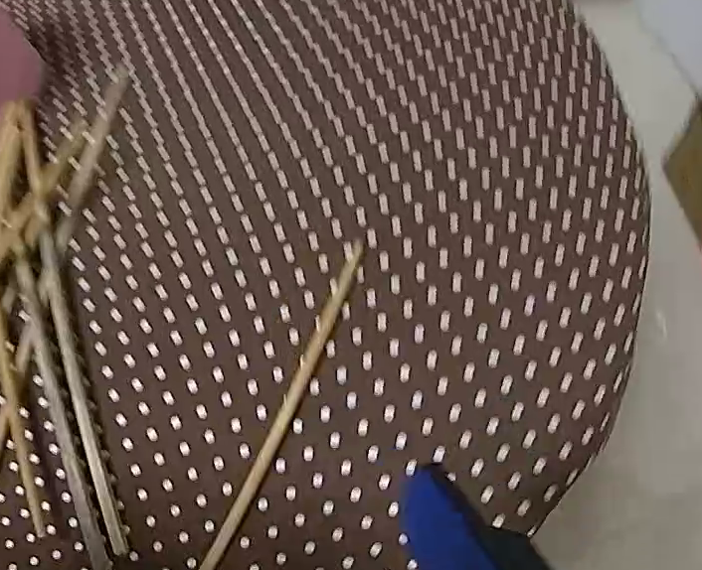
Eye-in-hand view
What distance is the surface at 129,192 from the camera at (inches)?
11.3 in
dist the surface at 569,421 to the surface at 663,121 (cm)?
105.4 cm
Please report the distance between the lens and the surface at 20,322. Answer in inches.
10.4 in
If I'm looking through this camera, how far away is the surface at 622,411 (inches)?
35.0 in
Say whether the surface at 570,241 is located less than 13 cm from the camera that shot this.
Nope
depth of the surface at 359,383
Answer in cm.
24.5 cm
